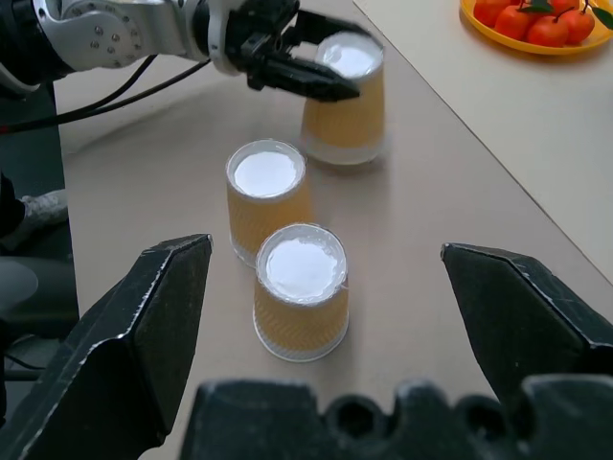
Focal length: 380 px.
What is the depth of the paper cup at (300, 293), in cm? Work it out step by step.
Real size ~ 5.5 cm
Endpoints: (255, 293), (348, 293)
Size in the image = 348 - 255 = 93 px
Distance from the camera = focal length * real size / size in the image = 380 * 5.5 / 93 = 22.5 cm
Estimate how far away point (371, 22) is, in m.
0.509
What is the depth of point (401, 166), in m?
0.361
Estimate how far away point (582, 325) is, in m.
0.060
